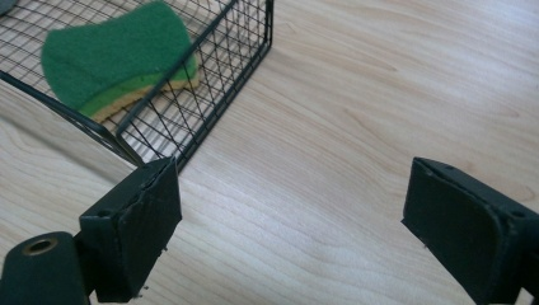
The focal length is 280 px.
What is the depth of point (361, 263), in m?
0.17
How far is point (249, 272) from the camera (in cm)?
16.4
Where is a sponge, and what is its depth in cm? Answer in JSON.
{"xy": [115, 57], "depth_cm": 19.2}
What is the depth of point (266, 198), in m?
0.18
